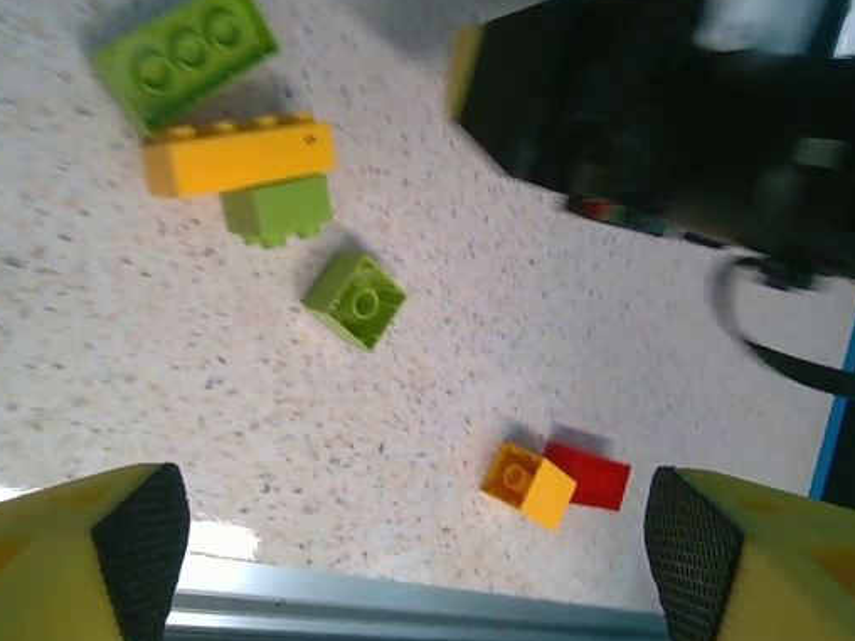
Q: If the larger light green plastic brick @ <162, 69> and the red lego @ <600, 476> were swept rightward together in the camera's view, which of the red lego @ <600, 476> or the larger light green plastic brick @ <162, 69> would be at the back, liable to be bumped from behind?
A: the larger light green plastic brick
Q: Suppose the image is a map with north at the bottom. Is the red lego @ <600, 476> north of the larger light green plastic brick @ <162, 69>?
A: yes
Q: If the yellow-orange lego @ <226, 157> were pushed sideways toward the image's middle, would it go left or right?
A: right
Q: If this photo were rotated 180 degrees, which side of the red lego @ <600, 476> would the larger light green plastic brick @ <162, 69> be on: left or right?
A: right
